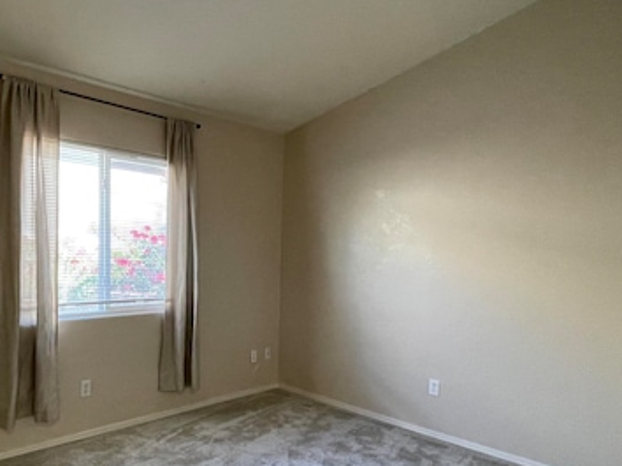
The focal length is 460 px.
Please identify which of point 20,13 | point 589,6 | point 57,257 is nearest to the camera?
point 20,13

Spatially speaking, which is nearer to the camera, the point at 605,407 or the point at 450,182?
the point at 605,407

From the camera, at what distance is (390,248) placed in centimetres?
389

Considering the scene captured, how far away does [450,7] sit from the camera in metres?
3.28

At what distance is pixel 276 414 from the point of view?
12.3ft

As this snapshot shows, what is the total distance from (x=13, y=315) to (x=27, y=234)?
51cm

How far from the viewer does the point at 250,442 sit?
3113mm

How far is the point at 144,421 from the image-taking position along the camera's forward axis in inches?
130

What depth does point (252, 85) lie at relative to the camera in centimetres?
361

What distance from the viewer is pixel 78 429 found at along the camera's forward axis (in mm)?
2889

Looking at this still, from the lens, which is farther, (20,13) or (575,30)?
(575,30)

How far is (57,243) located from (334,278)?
2372 millimetres

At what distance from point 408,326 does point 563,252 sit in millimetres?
1135

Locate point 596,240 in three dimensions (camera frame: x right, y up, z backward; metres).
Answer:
(1.65, -0.07, -3.13)

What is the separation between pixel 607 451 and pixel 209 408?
2.71m

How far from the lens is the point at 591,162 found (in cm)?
319

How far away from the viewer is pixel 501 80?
3524 millimetres

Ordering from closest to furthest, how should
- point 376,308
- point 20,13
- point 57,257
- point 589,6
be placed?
point 20,13 < point 57,257 < point 589,6 < point 376,308

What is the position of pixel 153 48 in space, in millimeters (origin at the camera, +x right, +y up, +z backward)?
(-1023, 1153, -2877)

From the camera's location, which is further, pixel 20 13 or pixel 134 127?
pixel 134 127

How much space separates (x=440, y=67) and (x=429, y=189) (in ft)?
2.92

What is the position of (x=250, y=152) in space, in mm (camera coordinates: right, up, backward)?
(-615, 730, -4313)

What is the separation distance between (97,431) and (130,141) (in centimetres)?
217
